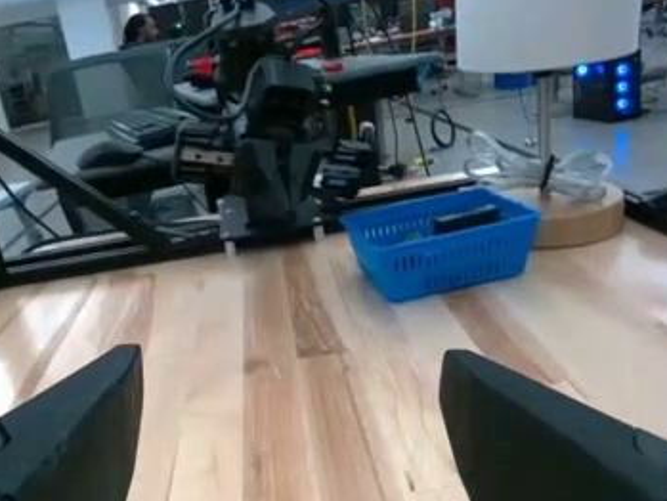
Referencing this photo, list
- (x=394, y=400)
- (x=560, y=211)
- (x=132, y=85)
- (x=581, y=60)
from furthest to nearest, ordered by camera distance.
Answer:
(x=132, y=85), (x=560, y=211), (x=581, y=60), (x=394, y=400)

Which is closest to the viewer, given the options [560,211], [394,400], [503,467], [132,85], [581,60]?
[503,467]

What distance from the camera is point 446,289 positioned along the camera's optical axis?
1.895ft

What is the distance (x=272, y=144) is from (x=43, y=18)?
3772mm

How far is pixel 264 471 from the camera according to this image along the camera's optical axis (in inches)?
14.61

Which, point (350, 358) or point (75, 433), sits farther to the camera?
point (350, 358)

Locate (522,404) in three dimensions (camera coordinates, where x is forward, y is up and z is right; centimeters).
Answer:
(8.7, -2.0, 2.5)

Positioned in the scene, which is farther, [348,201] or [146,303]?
[348,201]

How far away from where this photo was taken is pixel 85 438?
71 millimetres

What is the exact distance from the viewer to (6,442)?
6.4 centimetres

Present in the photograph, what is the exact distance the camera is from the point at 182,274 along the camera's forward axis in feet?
2.290

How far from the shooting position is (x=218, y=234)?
75.5cm

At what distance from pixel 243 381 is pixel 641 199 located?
448 millimetres

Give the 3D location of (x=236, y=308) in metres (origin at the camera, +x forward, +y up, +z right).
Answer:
(0.597, -0.057, -0.096)

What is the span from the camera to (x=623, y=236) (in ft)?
2.137

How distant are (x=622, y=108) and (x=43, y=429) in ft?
15.348

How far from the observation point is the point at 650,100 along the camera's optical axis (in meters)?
4.531

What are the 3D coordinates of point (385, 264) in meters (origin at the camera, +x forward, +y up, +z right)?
(0.547, -0.013, 0.042)

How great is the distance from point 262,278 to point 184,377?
0.197 meters

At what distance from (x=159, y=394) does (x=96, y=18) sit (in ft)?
12.807

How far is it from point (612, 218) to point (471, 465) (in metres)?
0.606

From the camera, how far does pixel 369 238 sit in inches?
25.56
